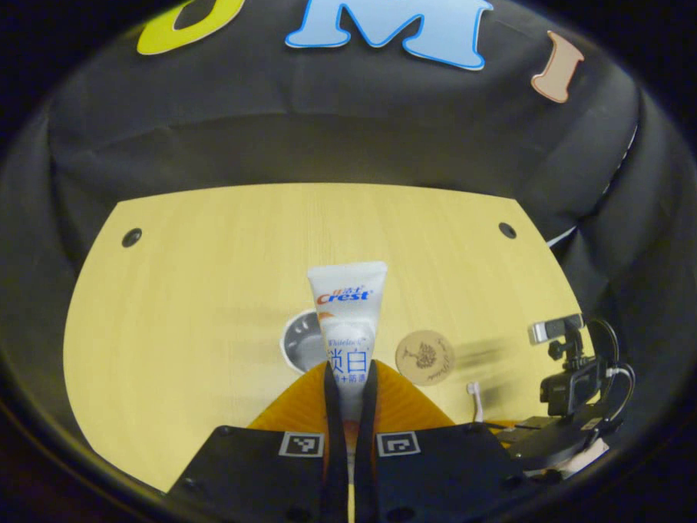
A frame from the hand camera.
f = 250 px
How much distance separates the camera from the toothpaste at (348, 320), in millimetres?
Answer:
117mm from the camera.
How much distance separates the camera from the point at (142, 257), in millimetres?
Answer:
385mm from the camera.
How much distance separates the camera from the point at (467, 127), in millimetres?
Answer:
431mm from the camera.
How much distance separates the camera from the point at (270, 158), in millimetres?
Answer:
514mm from the camera.
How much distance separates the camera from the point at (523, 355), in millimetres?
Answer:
340mm from the camera.
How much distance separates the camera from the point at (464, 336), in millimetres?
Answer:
364mm from the camera.
